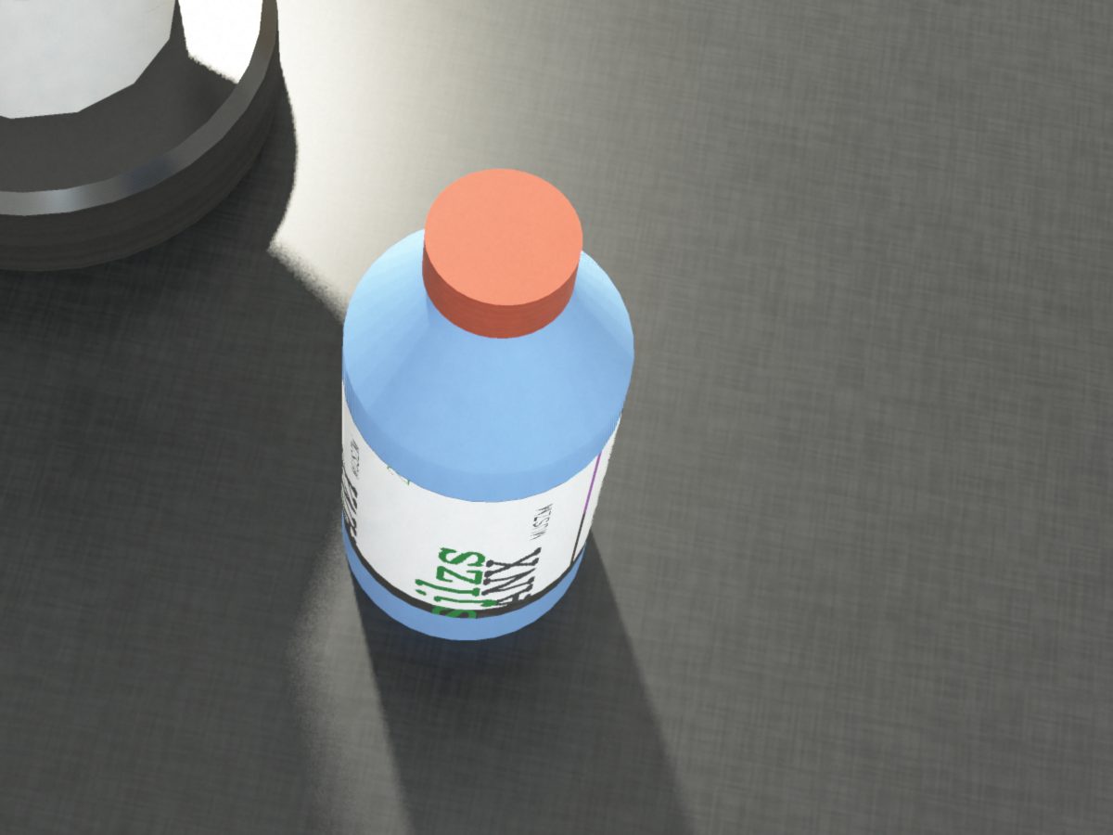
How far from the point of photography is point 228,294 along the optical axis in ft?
1.771

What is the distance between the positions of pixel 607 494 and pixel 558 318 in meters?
0.125

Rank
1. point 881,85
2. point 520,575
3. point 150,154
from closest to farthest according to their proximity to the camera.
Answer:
point 520,575, point 150,154, point 881,85

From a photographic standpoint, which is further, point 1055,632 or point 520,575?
point 1055,632

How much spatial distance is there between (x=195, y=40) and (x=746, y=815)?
237 millimetres

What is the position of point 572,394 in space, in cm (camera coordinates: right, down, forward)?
(0.3, -0.5, 41.6)

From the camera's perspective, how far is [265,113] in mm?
547

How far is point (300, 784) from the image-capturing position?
0.484 metres

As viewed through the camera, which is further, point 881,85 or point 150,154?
point 881,85

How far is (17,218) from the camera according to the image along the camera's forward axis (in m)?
0.510

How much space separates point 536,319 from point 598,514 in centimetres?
13.4

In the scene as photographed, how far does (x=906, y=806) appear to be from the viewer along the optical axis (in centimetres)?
49.6

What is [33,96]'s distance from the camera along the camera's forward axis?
510 millimetres

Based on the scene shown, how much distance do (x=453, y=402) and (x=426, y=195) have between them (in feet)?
0.523

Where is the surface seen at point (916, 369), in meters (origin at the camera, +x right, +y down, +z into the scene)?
(0.095, -0.013, 0.549)

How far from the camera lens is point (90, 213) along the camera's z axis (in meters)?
0.514

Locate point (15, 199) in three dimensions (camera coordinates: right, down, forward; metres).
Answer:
(-0.132, -0.053, 0.508)

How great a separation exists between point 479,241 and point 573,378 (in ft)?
0.124

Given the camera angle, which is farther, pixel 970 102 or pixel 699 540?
pixel 970 102

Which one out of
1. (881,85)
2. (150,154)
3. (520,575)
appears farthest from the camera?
(881,85)

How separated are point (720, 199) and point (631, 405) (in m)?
0.069

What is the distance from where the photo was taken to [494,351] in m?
0.403

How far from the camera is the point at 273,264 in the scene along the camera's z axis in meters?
0.545
